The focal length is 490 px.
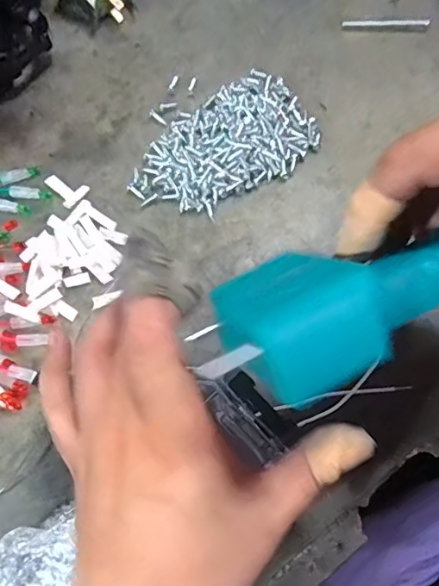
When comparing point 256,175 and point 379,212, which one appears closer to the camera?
point 379,212

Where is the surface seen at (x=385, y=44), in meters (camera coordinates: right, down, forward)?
(0.119, -0.175, 0.383)

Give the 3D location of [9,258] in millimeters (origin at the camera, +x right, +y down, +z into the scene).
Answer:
(-132, -20, 319)

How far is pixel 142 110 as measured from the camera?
1.208 ft

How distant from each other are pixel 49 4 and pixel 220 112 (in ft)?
0.542

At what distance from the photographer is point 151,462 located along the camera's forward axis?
17.8 centimetres

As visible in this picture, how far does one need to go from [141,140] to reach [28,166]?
7.8cm

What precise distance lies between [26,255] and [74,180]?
63mm

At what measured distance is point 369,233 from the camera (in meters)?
0.176

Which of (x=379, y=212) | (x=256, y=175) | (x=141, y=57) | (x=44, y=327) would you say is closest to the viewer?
(x=379, y=212)

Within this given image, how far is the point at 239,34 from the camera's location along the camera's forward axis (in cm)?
39.2

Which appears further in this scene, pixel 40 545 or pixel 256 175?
pixel 256 175

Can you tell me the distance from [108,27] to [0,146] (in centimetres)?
12.2

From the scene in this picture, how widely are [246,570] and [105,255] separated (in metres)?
0.211

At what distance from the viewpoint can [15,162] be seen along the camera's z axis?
1.165ft

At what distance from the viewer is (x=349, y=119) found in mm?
361

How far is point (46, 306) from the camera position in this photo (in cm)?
30.9

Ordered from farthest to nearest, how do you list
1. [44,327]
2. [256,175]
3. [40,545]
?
[256,175]
[44,327]
[40,545]

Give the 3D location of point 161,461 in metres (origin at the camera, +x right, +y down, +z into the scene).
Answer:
(-0.021, 0.062, 0.176)

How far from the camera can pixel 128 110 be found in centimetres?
36.9

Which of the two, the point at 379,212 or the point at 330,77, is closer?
the point at 379,212

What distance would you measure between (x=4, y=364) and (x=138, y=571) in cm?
17.0

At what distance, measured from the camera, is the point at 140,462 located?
18.0 centimetres
